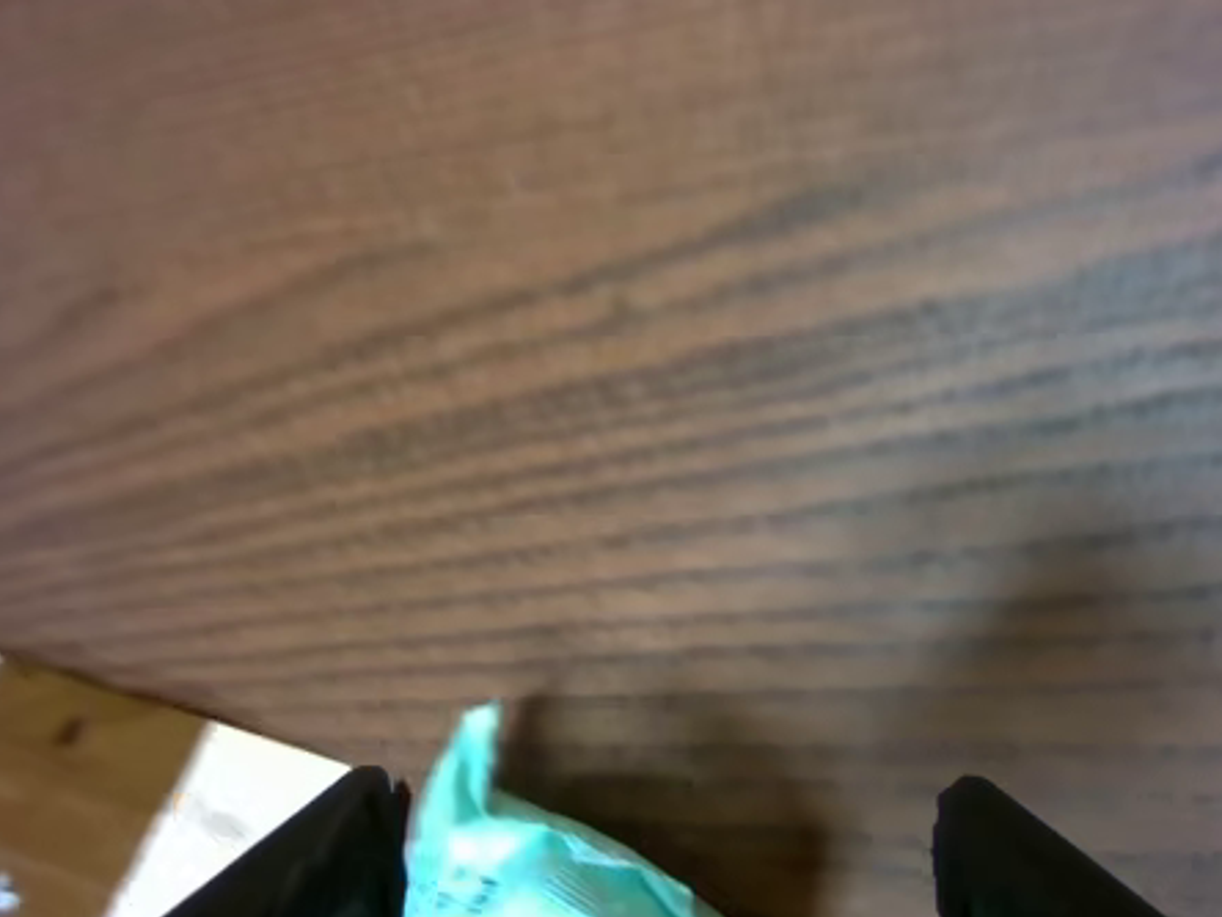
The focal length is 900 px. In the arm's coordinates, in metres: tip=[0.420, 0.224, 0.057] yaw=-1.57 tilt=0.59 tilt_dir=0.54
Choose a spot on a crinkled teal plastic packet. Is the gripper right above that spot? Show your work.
Crinkled teal plastic packet: pixel (546, 912)
Spot straight below the gripper: (812, 720)
Error right in the image ≈ -0.033 m
Error up in the image ≈ -0.025 m
Image right, in the arm's axes = (cos(yaw), sin(yaw)) = (cos(-1.57), sin(-1.57)) = (0.001, -1.000)
Image up, in the arm's axes = (-sin(yaw), cos(yaw)) = (1.000, 0.001)
Move = error right × image right + error up × image up = -0.033 × (0.001, -1.000) + (-0.025) × (1.000, 0.001) = (-0.025, 0.033) m
Target = tip + move = (0.420, 0.224) + (-0.025, 0.033) = (0.395, 0.257) m
Length of the move = √((-0.025)² + 0.033²) = 0.041 m
Lined up (within 0.02 m)? 0.041 ≥ 0.02, so no
